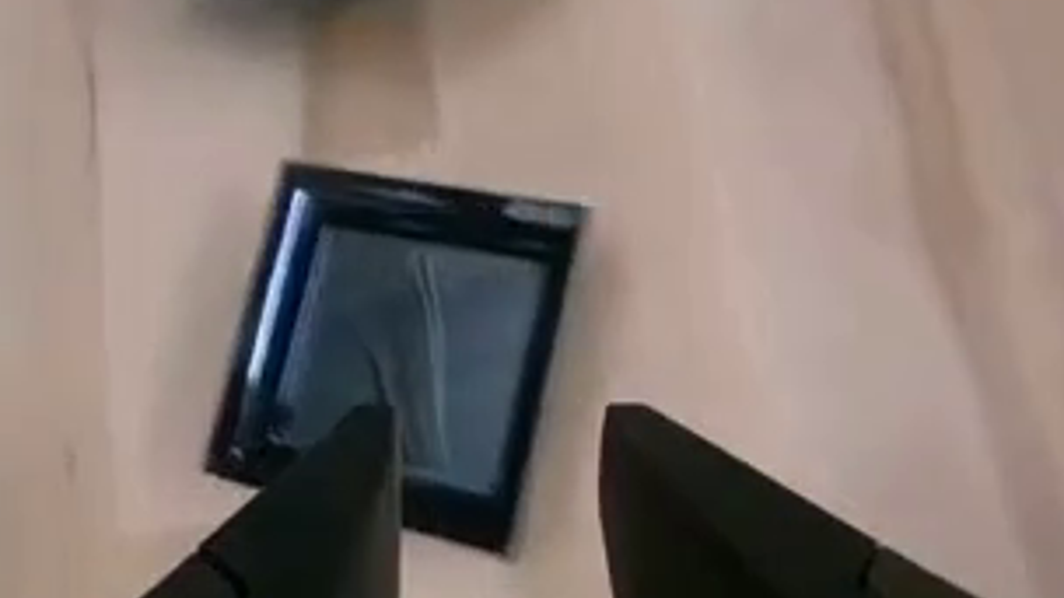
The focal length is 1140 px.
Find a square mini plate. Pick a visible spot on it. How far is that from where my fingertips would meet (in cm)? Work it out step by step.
Where the fingertips would meet: pixel (519, 444), depth ≈ 10.9 cm
Square mini plate: pixel (411, 271), depth ≈ 21.8 cm
Forward = object depth - fingertip depth = 21.8 - 10.9 = 10.9 cm
Right of the fingertips ≈ -1.0 cm
Down from the fingertips ≈ -1.5 cm
Total distance = √(forward² + right² + down²) = √(10.9² + (-1.0)² + (-1.5)²) = 11.0 cm
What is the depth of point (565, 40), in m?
0.227
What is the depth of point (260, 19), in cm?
25.4
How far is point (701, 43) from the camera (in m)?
0.217
